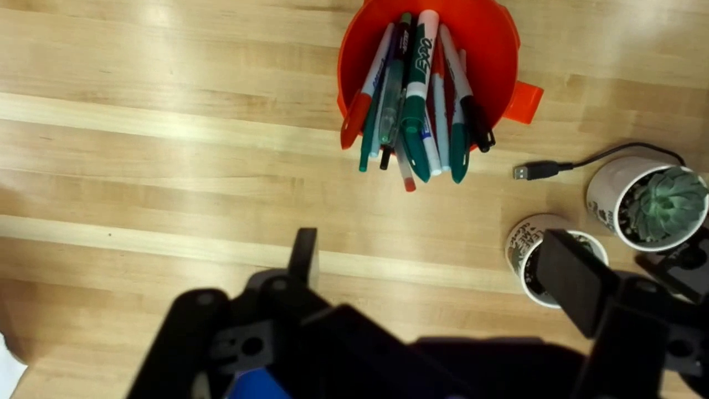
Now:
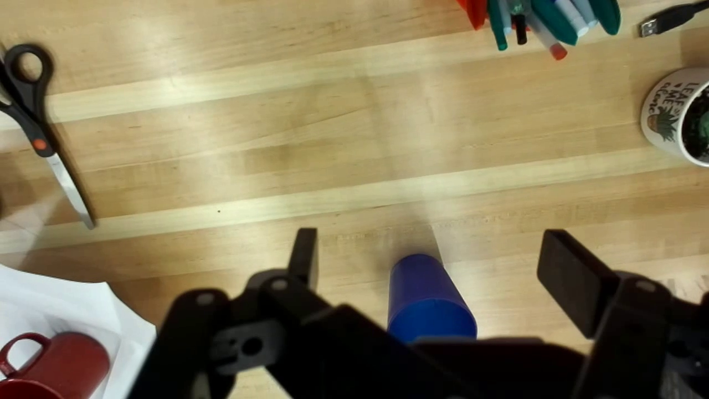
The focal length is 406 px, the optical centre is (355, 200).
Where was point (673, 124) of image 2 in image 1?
[520, 261]
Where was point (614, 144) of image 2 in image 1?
[480, 262]
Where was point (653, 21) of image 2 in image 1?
[525, 168]
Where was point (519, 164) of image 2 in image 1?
[396, 260]
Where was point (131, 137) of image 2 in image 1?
[39, 146]
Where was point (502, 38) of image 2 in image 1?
[365, 161]
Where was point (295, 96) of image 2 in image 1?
[203, 150]
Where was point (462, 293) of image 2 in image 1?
hidden
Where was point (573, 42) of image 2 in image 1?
[425, 179]
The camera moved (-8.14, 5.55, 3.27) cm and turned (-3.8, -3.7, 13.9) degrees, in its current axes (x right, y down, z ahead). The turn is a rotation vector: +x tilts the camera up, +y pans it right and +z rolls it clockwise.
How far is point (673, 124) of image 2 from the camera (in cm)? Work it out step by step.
Same point in image 1: (520, 261)
Lens distortion: small
With the camera's turn undone = (520, 261) rotated by (3.8, 3.7, -13.9) degrees = (557, 190)
Shift in x = 557 - 673 = -116 px
Pixels from centre = 557 - 355 = 202 px
Depth = (focal length * move right - pixels from centre * move ahead) / shift = (406 * (-8.14) - 202 * 3.27) / (-116) = (-3304.84 - 660.54) / (-116) = -3965.38 / (-116) = 34.2 cm
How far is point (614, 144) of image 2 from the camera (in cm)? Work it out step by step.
Same point in image 1: (480, 262)
Lens distortion: small
With the camera's turn undone = (480, 262) rotated by (3.8, 3.7, -13.9) degrees = (517, 201)
Shift in x = 517 - 614 = -97 px
Pixels from centre = 517 - 355 = 162 px
Depth = (focal length * move right - pixels from centre * move ahead) / shift = (406 * (-8.14) - 162 * 3.27) / (-97) = (-3304.84 - 529.74) / (-97) = -3834.58 / (-97) = 39.5 cm
